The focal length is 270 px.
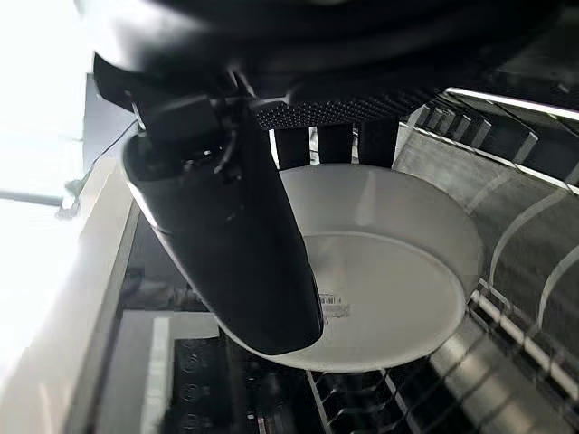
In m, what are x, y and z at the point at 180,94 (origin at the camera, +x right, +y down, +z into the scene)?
(-0.020, -0.024, 0.051)

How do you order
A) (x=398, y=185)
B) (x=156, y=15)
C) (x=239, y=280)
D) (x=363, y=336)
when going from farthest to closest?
1. (x=363, y=336)
2. (x=398, y=185)
3. (x=239, y=280)
4. (x=156, y=15)

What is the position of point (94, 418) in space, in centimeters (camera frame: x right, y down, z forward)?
(-13.0, 12.9, 18.1)

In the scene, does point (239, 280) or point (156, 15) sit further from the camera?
point (239, 280)

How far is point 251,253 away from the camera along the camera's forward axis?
0.065m

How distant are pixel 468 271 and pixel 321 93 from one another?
0.426 feet

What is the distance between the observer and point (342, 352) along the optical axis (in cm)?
20.2

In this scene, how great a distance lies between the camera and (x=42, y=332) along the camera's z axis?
0.211 metres

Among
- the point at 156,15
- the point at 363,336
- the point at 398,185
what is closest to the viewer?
the point at 156,15

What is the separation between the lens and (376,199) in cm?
11.9

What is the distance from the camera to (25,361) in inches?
7.46

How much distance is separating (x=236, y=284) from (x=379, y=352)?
0.167 metres

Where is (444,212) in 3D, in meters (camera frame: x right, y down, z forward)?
(0.076, -0.006, 0.134)

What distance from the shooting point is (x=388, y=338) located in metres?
0.189

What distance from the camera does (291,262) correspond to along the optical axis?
0.236 ft

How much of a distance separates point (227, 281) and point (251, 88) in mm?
44

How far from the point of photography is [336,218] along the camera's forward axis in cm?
11.3

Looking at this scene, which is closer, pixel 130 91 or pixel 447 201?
pixel 130 91

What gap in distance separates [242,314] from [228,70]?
0.059 metres

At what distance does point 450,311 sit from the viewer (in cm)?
15.6

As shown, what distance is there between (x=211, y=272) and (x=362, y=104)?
57 mm

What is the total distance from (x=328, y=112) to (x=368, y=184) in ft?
0.168

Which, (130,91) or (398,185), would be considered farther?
(398,185)
